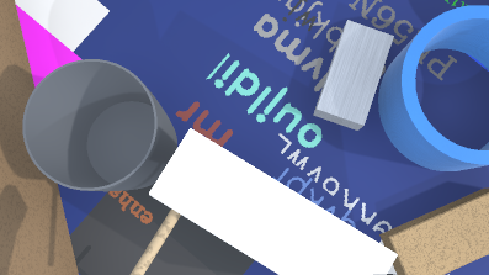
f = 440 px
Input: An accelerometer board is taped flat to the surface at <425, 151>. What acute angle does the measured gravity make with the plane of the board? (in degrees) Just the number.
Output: 0
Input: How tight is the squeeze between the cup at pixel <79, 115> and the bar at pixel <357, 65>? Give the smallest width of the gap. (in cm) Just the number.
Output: 8.9
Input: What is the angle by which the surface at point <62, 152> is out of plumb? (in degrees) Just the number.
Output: 3
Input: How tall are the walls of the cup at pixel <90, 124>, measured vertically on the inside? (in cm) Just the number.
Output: 6.8
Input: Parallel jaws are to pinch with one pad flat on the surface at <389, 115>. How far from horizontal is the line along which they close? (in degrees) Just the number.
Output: 0
